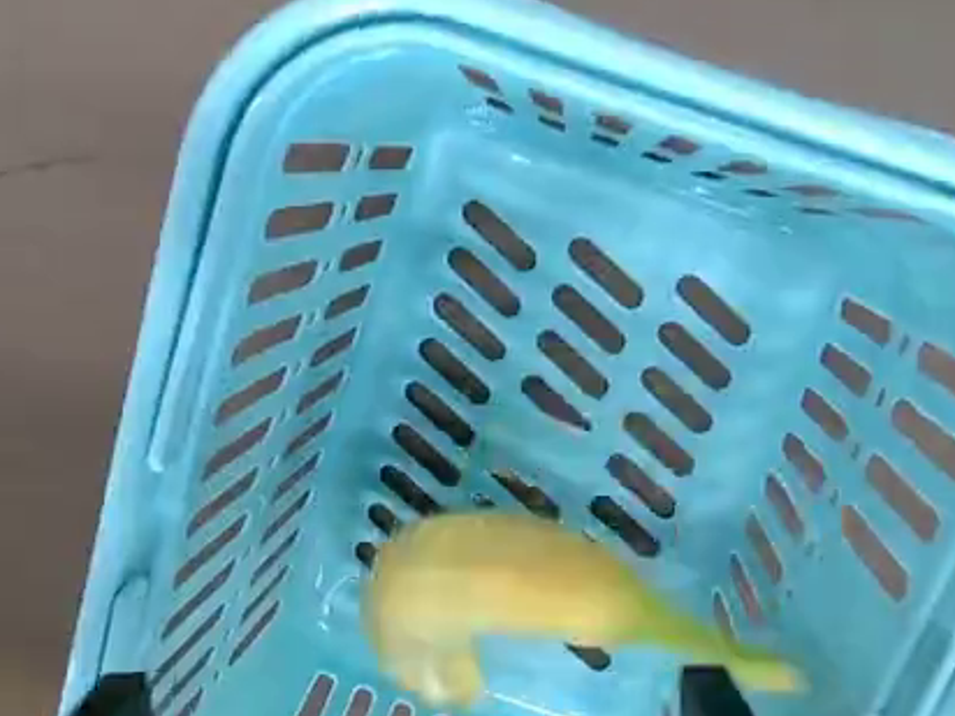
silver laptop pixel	No silver laptop in this image.
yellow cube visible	0.
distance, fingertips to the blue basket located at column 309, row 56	12 cm.
